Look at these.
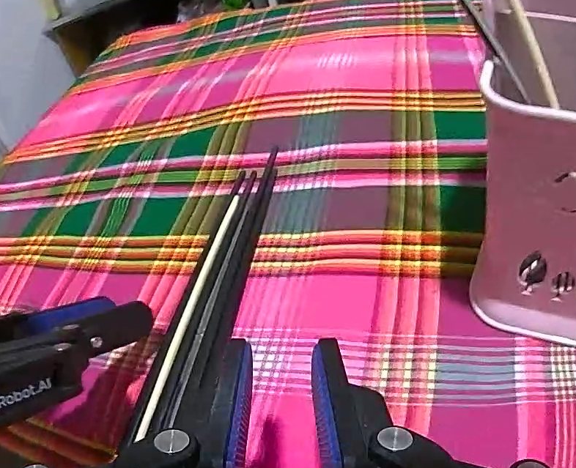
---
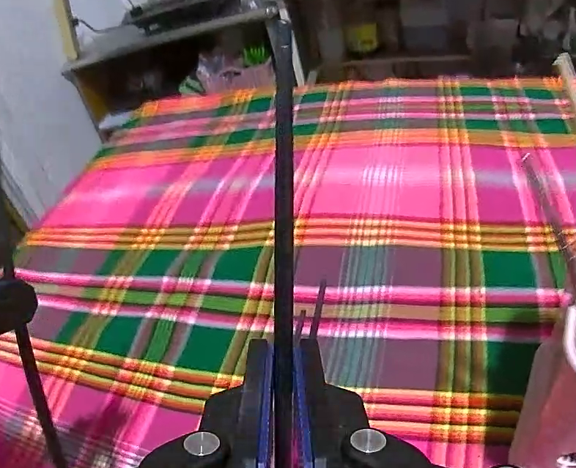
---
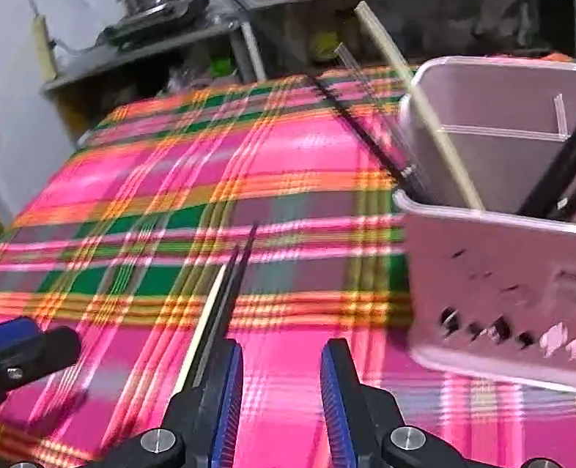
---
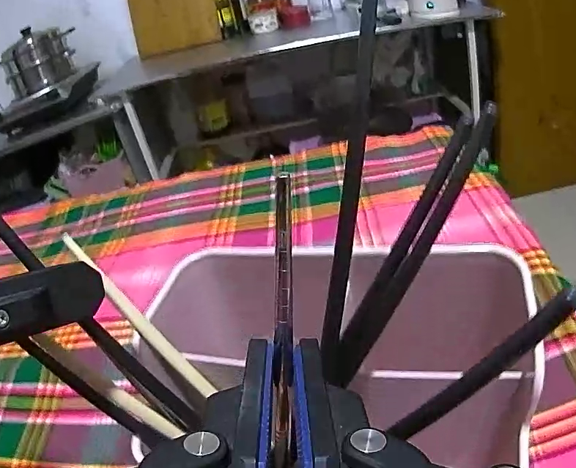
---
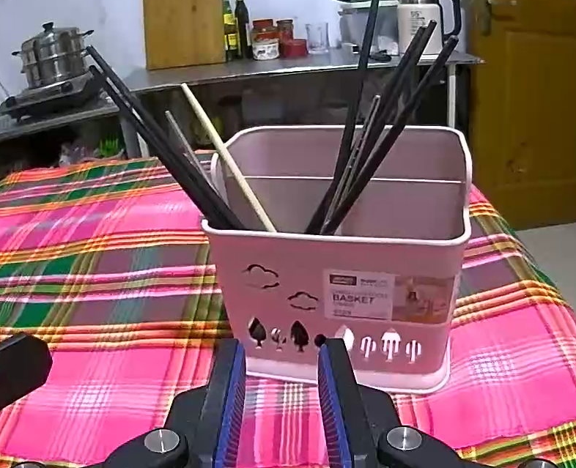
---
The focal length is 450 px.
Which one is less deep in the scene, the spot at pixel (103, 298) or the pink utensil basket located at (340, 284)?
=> pink utensil basket located at (340, 284)
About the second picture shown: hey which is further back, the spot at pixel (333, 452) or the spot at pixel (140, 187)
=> spot at pixel (140, 187)
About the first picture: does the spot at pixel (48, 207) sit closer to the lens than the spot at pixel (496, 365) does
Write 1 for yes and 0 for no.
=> 0
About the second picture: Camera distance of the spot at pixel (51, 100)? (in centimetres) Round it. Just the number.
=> 125
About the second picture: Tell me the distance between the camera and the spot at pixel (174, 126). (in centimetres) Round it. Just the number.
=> 59
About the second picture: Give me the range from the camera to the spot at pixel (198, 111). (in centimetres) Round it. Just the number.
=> 61
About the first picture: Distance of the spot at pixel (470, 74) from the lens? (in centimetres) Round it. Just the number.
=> 32
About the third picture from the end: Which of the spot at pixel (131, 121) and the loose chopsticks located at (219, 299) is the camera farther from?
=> spot at pixel (131, 121)
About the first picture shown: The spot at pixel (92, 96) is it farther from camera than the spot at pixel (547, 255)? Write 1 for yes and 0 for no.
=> 1
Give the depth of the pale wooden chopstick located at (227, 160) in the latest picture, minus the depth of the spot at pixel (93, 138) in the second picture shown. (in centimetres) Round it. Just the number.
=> -119
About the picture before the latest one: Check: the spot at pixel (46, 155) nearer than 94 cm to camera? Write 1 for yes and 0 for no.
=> 0
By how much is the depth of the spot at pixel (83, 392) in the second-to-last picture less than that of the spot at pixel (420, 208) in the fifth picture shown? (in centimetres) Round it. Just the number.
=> 11
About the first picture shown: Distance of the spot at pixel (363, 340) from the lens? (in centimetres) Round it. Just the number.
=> 20
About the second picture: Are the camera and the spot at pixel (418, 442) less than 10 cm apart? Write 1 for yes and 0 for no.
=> 0
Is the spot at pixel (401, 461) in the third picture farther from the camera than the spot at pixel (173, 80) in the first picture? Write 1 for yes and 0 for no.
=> 0
